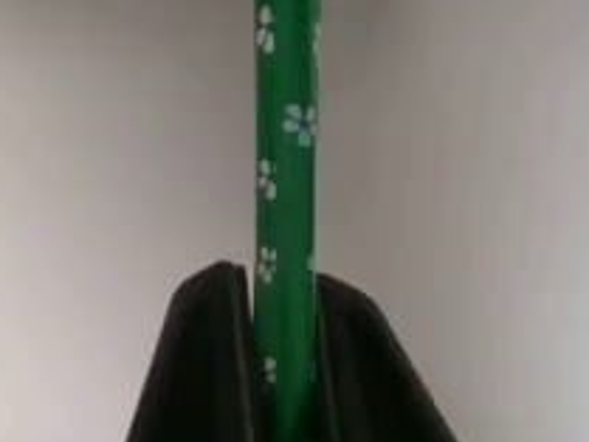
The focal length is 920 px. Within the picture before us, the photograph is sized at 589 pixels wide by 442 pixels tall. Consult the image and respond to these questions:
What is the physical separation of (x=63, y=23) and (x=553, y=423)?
15.0cm

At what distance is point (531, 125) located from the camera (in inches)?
8.41

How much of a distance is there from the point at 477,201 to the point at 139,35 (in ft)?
0.281

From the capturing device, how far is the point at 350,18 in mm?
210

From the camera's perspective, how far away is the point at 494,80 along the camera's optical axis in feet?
0.695

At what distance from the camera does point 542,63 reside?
0.211 metres

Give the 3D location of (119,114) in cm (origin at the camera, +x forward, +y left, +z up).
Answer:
(21.3, 4.1, 2.4)

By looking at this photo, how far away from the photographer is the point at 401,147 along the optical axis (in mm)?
215

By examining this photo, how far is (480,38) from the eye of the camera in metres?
0.210

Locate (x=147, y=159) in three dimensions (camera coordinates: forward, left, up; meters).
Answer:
(0.215, 0.035, 0.014)

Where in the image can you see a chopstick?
[288, 156]

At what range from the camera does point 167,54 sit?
21.0 cm

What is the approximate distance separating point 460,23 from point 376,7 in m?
0.019

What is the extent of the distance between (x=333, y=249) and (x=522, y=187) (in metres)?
0.045

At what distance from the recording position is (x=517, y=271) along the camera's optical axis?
22.0cm
